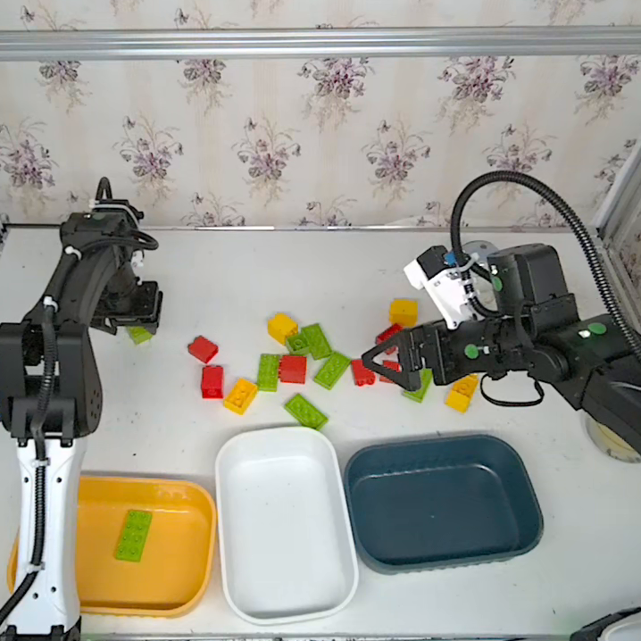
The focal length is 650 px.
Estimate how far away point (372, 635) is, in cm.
80.6
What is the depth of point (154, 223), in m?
1.25
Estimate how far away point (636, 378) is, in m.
0.54
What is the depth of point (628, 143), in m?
1.16
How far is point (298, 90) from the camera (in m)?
1.10
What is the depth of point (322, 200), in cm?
125.6
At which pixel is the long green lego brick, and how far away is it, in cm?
(136, 524), 86.7 cm
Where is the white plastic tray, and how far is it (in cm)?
(287, 547), 85.6 cm
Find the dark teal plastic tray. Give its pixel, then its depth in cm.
(430, 502), 91.6 cm
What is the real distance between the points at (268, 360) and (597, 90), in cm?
70.8
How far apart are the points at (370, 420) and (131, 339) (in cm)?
40.5
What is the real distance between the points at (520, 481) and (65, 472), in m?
0.57
